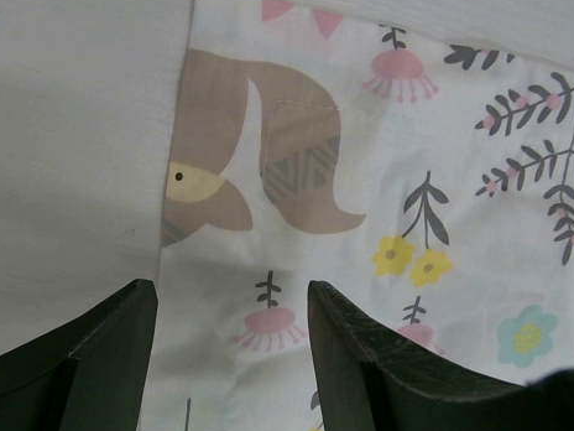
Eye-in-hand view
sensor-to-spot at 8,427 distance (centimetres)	5.7
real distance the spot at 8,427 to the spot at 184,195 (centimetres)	10.0
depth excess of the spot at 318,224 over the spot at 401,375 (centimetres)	9.0
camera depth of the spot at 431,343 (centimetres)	18.3
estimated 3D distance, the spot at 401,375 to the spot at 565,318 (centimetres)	15.6
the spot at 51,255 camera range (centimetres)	14.2
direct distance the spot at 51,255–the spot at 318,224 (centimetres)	8.6
